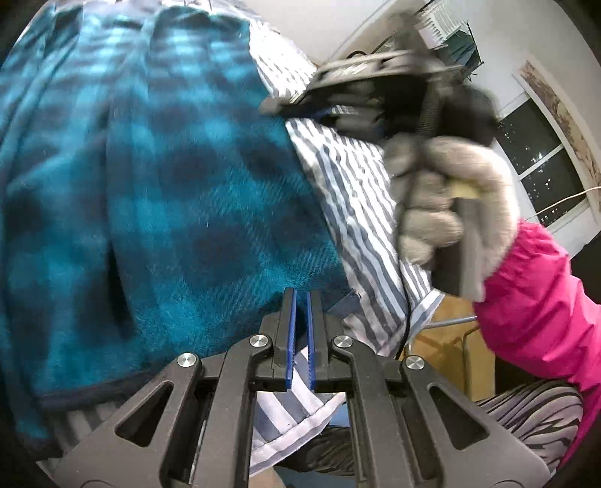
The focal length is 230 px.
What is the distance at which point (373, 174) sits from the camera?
0.317 m

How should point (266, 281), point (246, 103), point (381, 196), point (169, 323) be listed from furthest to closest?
1. point (381, 196)
2. point (246, 103)
3. point (266, 281)
4. point (169, 323)

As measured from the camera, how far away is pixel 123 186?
0.386 ft

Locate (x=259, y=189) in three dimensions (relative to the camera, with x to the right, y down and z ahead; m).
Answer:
(-0.033, -0.040, 0.174)

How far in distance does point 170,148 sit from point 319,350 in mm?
168

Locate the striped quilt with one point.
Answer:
(360, 195)

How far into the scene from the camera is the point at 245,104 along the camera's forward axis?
0.677 ft

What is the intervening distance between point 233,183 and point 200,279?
0.075m

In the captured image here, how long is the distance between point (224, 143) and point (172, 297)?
0.127 m

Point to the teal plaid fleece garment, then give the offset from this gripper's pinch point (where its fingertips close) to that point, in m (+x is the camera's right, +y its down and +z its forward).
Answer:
[157,180], offset (-0.100, -0.077, 0.004)

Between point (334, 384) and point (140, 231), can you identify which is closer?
point (334, 384)

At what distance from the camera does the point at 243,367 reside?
66 mm

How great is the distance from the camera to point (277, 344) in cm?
8.2

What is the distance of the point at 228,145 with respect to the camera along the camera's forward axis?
0.172m

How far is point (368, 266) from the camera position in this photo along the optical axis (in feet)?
0.709

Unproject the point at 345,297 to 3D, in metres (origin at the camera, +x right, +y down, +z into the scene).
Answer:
(0.034, 0.045, 0.177)

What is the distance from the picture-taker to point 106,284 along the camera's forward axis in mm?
91

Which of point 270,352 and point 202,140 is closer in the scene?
point 270,352
